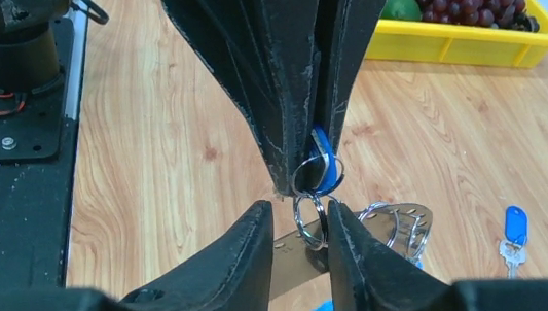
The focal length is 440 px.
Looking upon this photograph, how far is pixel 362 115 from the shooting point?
49.3 centimetres

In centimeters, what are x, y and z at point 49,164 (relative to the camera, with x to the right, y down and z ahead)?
(-18.8, 0.7, 38.3)

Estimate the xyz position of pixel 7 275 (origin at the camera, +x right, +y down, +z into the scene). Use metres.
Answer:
(-0.184, 0.083, 0.317)

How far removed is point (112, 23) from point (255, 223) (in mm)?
475

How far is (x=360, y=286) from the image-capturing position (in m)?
0.081

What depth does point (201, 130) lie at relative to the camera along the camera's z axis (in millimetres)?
439

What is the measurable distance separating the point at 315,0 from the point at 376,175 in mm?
356

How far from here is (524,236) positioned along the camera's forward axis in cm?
41.2

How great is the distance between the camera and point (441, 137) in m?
0.493

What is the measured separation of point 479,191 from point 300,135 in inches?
15.09

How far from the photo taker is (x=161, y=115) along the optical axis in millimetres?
443

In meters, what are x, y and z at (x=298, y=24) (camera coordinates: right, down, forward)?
(0.006, -0.031, 0.103)

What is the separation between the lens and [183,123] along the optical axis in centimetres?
44.2

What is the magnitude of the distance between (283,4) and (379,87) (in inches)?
18.07

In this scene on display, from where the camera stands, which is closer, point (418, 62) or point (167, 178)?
point (167, 178)

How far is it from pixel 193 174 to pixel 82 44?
210 mm

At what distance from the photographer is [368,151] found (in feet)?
1.503

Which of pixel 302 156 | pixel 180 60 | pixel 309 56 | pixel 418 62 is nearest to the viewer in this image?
pixel 309 56

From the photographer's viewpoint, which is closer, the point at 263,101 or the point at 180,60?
the point at 263,101

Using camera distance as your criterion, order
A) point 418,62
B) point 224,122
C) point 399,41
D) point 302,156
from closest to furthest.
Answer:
point 302,156, point 224,122, point 399,41, point 418,62

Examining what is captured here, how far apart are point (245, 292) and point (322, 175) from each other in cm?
5.4

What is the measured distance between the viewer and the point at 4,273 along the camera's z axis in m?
0.318

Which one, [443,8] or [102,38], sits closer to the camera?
[102,38]
